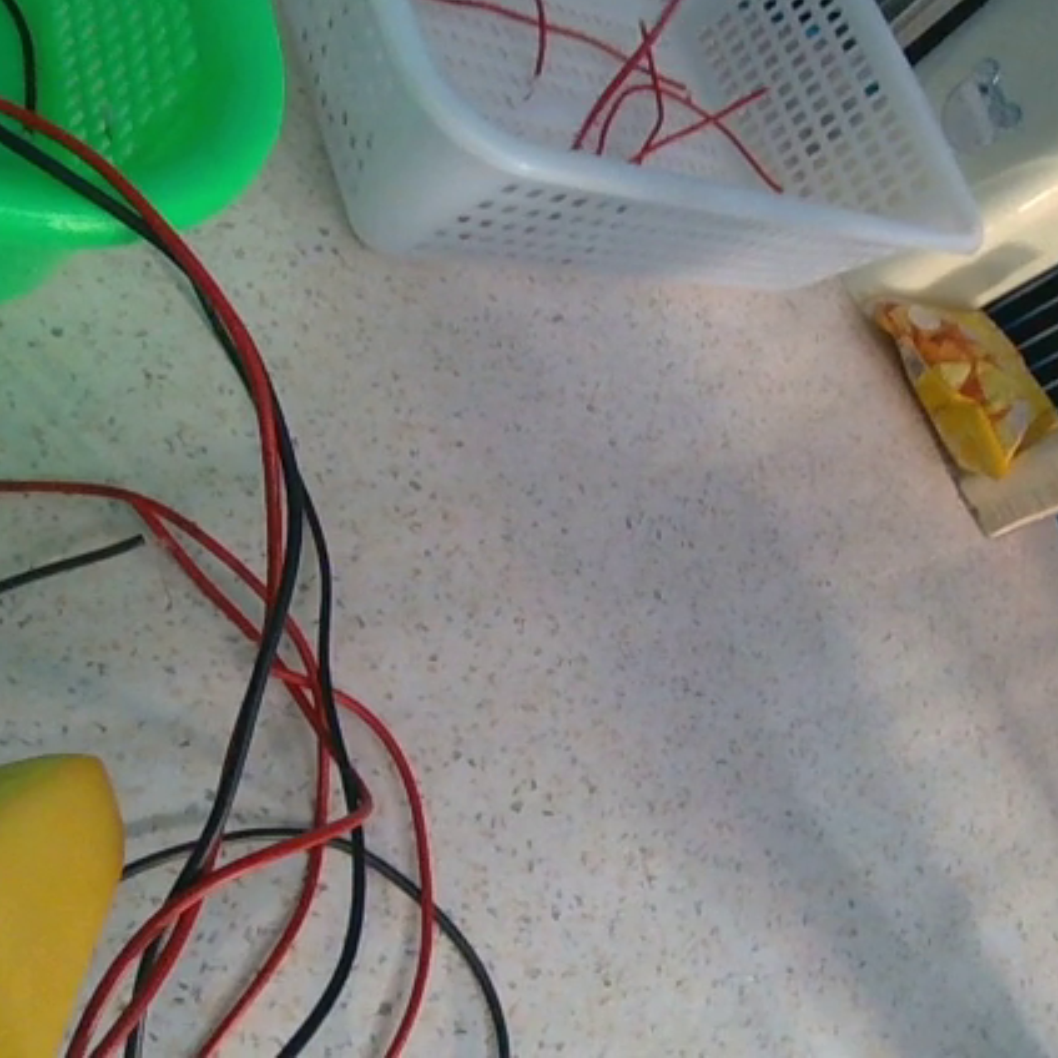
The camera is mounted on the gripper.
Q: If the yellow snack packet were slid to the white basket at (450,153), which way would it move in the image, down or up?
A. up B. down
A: A
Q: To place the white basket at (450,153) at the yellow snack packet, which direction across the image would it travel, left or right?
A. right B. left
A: A
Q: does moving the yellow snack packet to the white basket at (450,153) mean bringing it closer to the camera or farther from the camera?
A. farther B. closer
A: B
